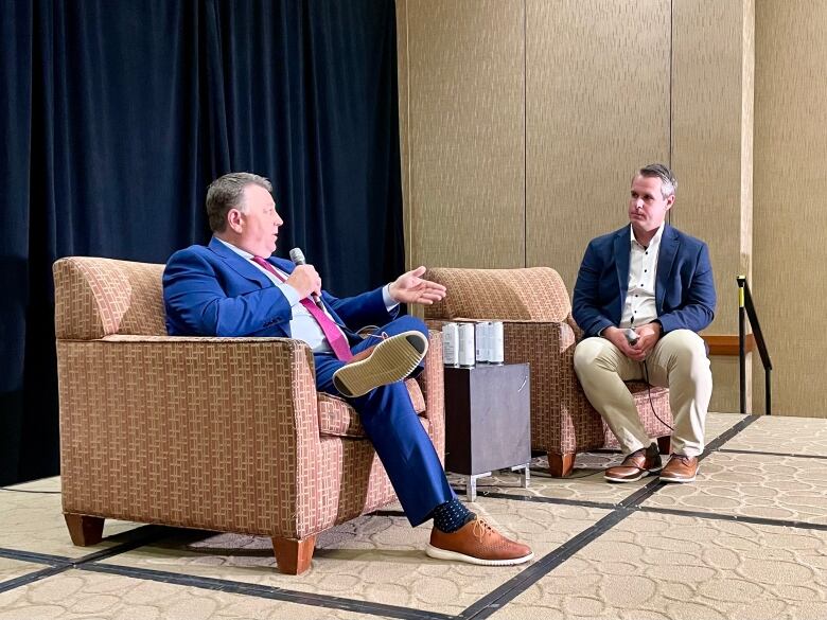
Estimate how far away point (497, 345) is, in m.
3.197
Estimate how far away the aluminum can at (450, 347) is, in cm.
314.1
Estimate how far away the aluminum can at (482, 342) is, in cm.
321.1
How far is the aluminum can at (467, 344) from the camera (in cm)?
312.1
